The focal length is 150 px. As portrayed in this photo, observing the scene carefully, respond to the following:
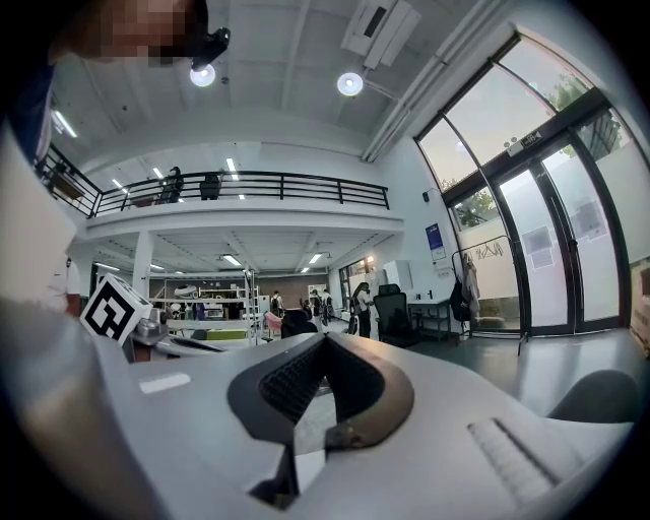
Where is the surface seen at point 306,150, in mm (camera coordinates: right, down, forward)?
(-522, -2608, 3295)

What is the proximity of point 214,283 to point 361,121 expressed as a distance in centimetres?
745.9

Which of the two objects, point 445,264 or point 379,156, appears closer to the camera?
point 445,264

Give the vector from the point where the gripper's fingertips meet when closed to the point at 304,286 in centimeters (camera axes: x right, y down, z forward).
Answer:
(-87.1, 107.8, 555.2)

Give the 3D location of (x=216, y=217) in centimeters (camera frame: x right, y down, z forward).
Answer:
(-176.7, -62.5, 209.3)

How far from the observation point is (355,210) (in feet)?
9.221

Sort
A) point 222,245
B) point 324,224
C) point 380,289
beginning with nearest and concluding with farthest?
point 380,289 < point 324,224 < point 222,245

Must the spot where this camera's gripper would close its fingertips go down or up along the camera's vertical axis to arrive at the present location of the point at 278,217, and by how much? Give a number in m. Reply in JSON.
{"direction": "up", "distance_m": 0.693}

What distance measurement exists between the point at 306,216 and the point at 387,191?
92.20 inches

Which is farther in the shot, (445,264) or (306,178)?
(306,178)

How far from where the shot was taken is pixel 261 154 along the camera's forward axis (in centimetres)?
299.3

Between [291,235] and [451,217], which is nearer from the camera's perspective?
[451,217]

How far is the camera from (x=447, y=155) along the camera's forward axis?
2122 millimetres

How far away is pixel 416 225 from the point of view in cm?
280.3

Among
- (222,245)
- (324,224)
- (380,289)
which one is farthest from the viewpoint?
(222,245)

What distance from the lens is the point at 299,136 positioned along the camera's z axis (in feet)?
10.129

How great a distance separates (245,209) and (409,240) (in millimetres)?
3188

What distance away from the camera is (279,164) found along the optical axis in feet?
9.903

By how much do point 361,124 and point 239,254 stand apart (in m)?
4.955

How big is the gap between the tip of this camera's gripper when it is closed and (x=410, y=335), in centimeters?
212.2

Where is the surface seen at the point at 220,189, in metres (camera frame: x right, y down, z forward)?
(-2.046, -1.299, 2.448)

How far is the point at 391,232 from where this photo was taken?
10.398ft

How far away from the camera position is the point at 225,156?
363.8cm

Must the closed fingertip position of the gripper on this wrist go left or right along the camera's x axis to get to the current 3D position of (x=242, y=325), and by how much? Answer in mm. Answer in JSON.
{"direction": "left", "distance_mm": 1346}

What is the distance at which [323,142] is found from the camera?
323.9 centimetres

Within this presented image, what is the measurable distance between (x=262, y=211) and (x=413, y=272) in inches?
122.28

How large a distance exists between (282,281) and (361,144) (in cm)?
518.0
